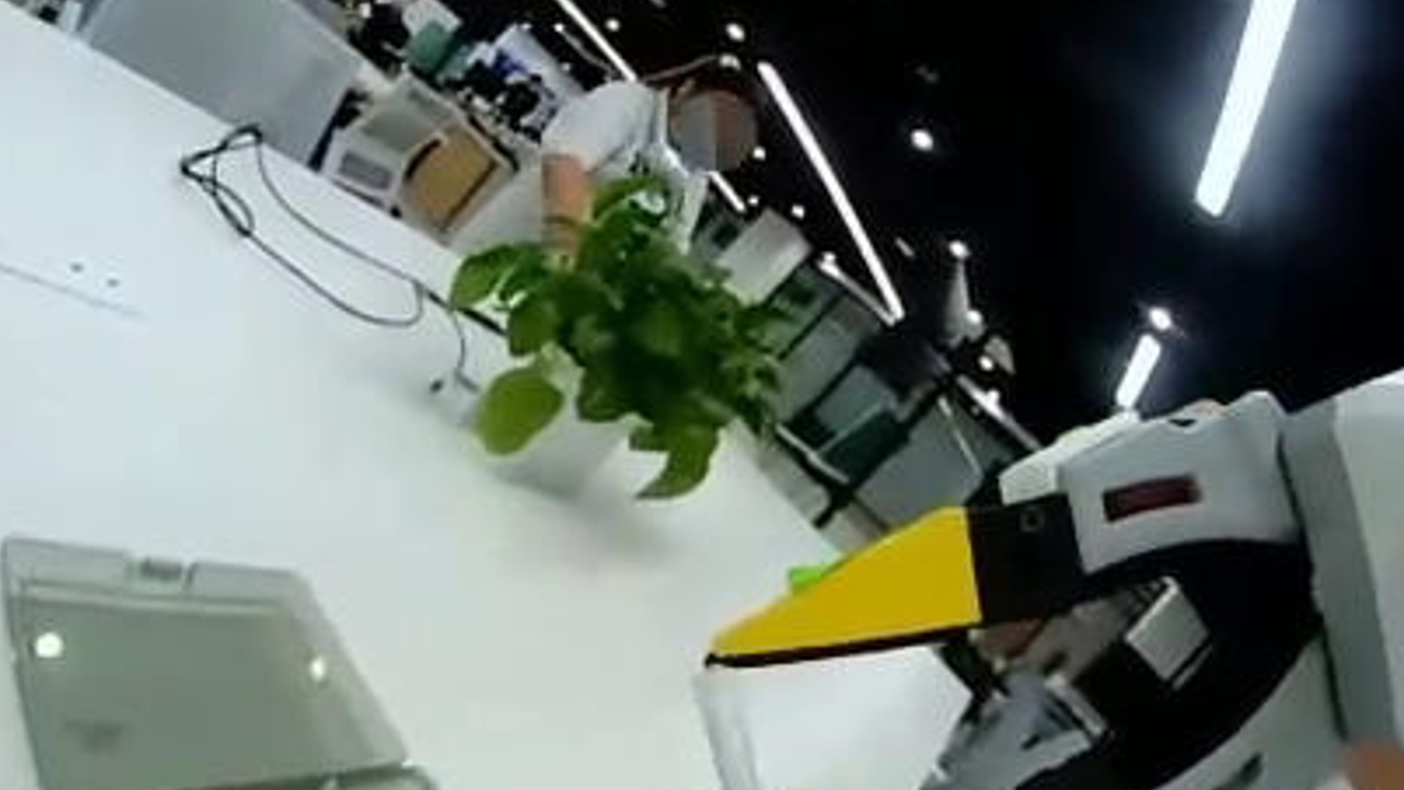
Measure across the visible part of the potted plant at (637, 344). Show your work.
Physical size ~ 27.7 cm
Opposite edges: (475, 428), (736, 294)
Size in pixels = sqrt((736 - 475)**2 + (428 - 294)**2) = 293 px
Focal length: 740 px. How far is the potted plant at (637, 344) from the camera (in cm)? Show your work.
Depth = focal length * physical size / size in pixels = 740 * 27.7 / 293 = 70.0 cm
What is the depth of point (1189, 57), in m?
2.241
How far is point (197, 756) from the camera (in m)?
0.194
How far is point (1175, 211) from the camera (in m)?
3.100
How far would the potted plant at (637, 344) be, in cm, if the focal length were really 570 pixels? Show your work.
Depth = focal length * physical size / size in pixels = 570 * 27.7 / 293 = 53.9 cm
